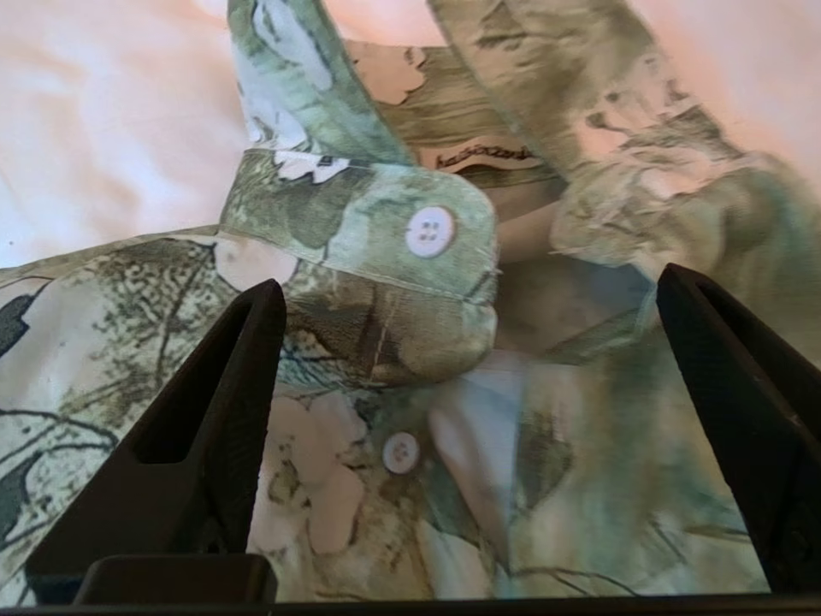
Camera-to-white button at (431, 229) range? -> It's 13.6 cm away.
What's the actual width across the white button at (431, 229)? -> My estimate is 1.2 cm.
